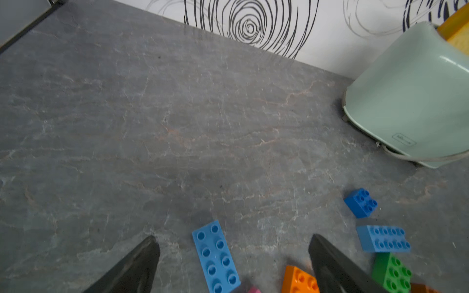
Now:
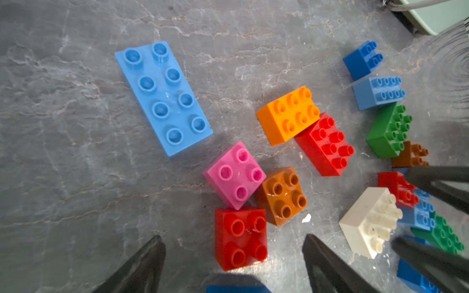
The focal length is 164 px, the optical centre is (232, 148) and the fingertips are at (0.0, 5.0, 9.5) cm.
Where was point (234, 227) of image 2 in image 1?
out of view
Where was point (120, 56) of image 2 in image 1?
[194, 235]
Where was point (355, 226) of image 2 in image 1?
out of view
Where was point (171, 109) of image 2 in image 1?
[217, 268]
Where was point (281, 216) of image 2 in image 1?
out of view
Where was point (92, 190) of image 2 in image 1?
out of view
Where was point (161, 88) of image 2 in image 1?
[213, 253]
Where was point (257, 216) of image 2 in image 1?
out of view
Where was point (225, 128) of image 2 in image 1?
[249, 270]
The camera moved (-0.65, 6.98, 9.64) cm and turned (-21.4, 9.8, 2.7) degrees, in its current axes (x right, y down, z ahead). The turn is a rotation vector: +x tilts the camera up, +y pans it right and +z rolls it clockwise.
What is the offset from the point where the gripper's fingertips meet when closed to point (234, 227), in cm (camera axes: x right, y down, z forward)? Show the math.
Same point in image 1: out of view, so can't triangulate
Estimated depth ~ 10.3 cm
Right of the camera ~ 0.1 cm
Down from the camera ~ 4.6 cm
Offset = (right, down, depth) - fingertips = (0.1, 4.6, 10.3) - (0.0, 5.0, 9.5) = (0.1, -0.4, 0.8) cm
Is that point where the fingertips would close? maybe
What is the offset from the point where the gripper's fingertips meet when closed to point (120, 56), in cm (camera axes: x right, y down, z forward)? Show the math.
Same point in image 1: (194, 235)
Lens distortion: small, but non-square pixels can throw off triangulation
Estimated depth ~ 9.3 cm
Right of the camera ~ -6.4 cm
Down from the camera ~ -4.9 cm
Offset = (right, down, depth) - fingertips = (-6.4, -4.9, 9.3) - (0.0, 5.0, 9.5) = (-6.4, -9.9, -0.2) cm
Is that point where the fingertips would close? no
